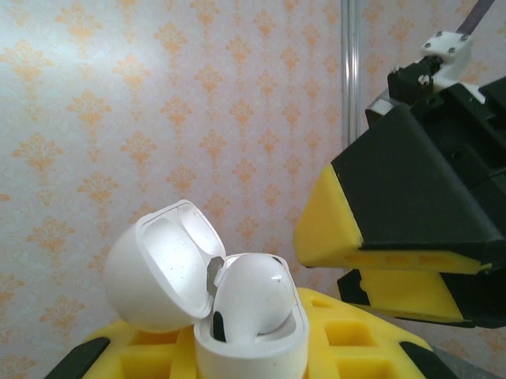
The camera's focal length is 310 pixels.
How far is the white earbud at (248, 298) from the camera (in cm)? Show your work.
Real size ≈ 1.7 cm
Opposite edges: (215, 298), (295, 298)
Apparent size = 295 − 215 = 80 px
Distance from the camera = focal length × real size / apparent size = 310 × 1.7 / 80 = 6.6 cm
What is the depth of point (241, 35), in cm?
62.4
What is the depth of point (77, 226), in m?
0.477
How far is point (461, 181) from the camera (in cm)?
9.2
